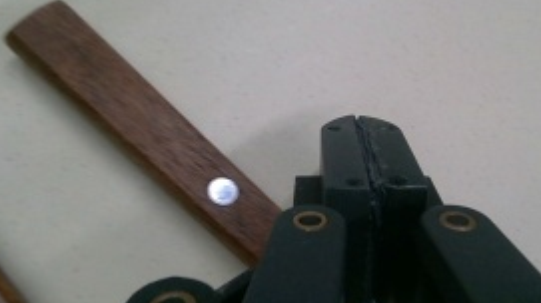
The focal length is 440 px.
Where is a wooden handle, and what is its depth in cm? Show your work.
Position in the image: (50, 38)
Opposite edges: (130, 148), (171, 105)
Apparent size = √((171 - 130)² + (148 - 105)²) = 59 px
Physical size ≈ 1.4 cm
Distance = focal length · physical size / apparent size = 440 · 1.4 / 59 = 10.4 cm
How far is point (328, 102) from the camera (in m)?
0.123
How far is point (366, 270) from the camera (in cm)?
7.8
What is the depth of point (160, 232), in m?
0.099
